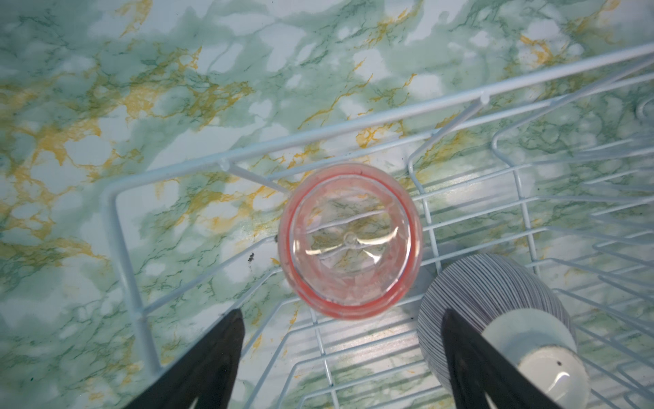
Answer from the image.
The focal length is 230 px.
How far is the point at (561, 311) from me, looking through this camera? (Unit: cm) 15.5 cm.
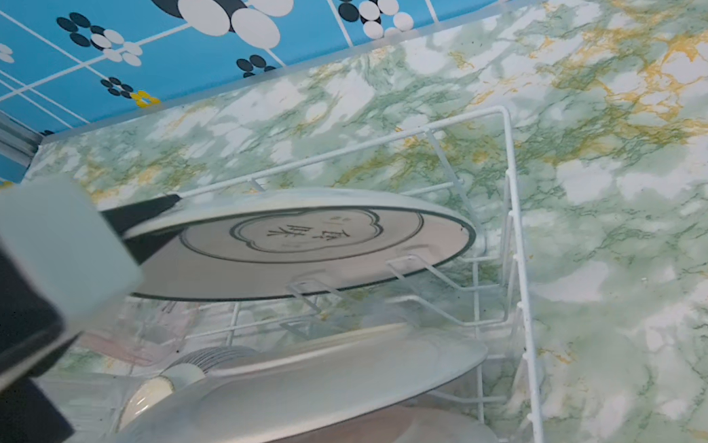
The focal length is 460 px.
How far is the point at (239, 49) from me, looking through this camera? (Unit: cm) 67.4 cm.
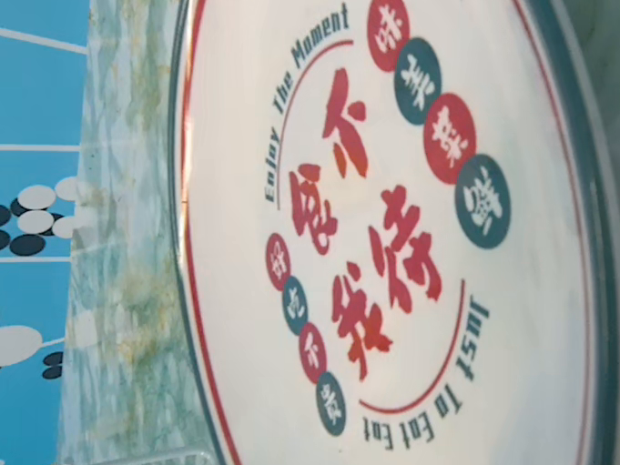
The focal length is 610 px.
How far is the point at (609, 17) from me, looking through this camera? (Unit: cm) 10.8 cm.
